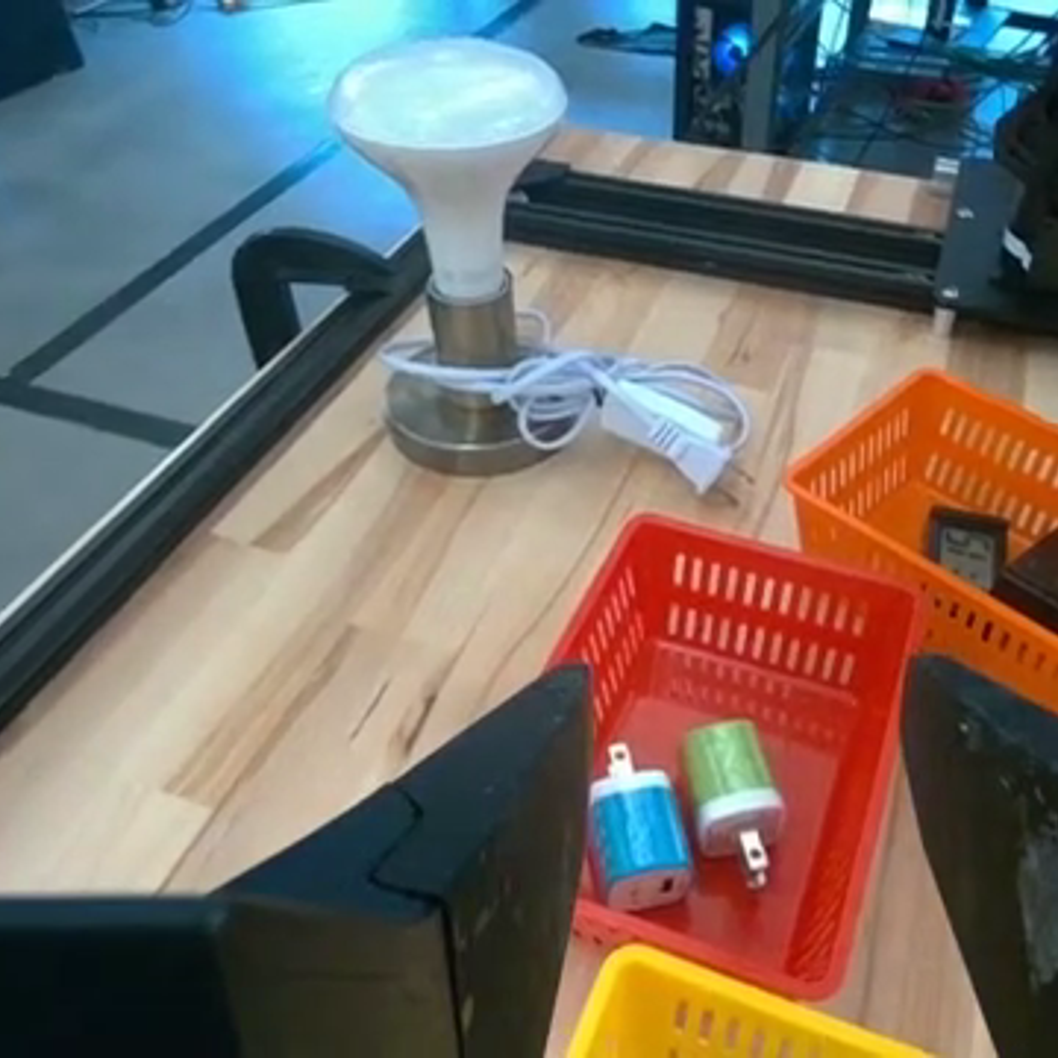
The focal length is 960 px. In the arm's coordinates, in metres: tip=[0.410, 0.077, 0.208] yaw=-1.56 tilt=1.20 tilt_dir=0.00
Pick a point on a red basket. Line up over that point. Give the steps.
Red basket: pixel (739, 633)
Spot straight below the gripper: below the picture
Offset right in the picture ≈ 0.018 m
Offset up in the picture ≈ 0.187 m
Picture right, in the arm's axes = (cos(yaw), sin(yaw)) = (cos(-1.56), sin(-1.56)) = (0.011, -1.000)
Picture up, in the arm's axes = (-sin(yaw), cos(yaw)) = (1.000, 0.011)
Move = offset right × picture right + offset up × picture up = 0.018 × (0.011, -1.000) + 0.187 × (1.000, 0.011) = (0.187, -0.016) m
Target = tip + move = (0.410, 0.077) + (0.187, -0.016) = (0.597, 0.061) m
Length of the move = √(0.187² + (-0.016)²) = 0.188 m
Lined up before the move (within 0.02 m)? 0.188 ≥ 0.02, so no
